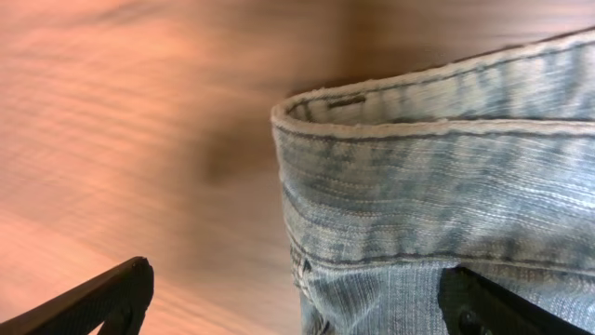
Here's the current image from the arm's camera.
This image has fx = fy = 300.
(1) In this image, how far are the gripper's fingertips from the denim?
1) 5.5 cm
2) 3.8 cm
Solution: 1
